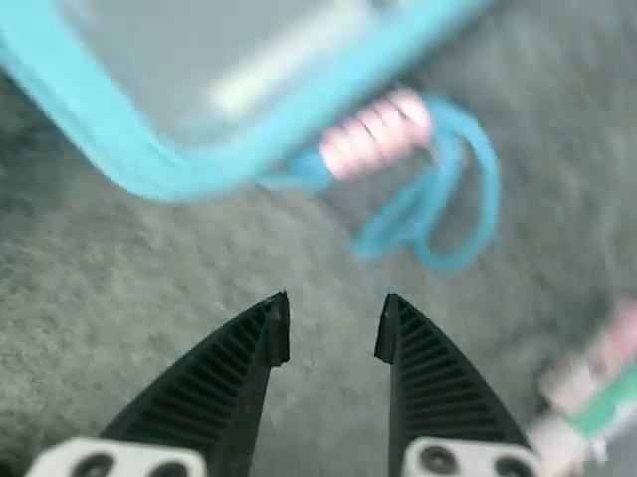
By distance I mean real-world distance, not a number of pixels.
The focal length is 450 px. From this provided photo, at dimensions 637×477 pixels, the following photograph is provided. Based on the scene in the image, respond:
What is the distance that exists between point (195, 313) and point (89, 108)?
0.10 meters

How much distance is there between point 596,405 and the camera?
21.5 cm

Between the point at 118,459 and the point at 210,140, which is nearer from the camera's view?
the point at 118,459

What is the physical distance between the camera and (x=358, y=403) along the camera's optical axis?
22.4cm

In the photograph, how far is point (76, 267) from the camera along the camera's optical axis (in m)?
0.20

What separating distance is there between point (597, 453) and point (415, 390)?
20.6 cm

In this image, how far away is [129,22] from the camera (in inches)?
6.80

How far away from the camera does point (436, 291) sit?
20.9 centimetres

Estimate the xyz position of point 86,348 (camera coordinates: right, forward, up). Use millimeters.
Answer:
(-113, 210, -51)

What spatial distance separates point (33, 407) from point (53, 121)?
5.46 inches

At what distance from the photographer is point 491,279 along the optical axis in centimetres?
20.8

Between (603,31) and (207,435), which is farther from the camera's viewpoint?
(603,31)

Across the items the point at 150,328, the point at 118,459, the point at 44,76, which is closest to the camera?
the point at 118,459

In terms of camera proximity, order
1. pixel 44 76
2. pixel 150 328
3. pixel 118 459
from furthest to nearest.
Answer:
pixel 150 328 → pixel 44 76 → pixel 118 459

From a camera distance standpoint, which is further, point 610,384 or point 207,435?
point 610,384

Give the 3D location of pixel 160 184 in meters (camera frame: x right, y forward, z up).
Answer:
(-0.070, 0.189, 0.023)

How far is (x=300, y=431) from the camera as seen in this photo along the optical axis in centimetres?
22.7

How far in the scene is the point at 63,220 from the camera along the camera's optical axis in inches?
7.61

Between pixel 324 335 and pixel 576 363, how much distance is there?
0.12 meters

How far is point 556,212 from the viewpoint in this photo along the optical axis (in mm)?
201

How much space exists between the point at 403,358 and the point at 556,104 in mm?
142

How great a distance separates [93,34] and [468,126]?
154 millimetres

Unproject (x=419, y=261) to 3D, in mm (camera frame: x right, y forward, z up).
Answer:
(42, 205, -10)
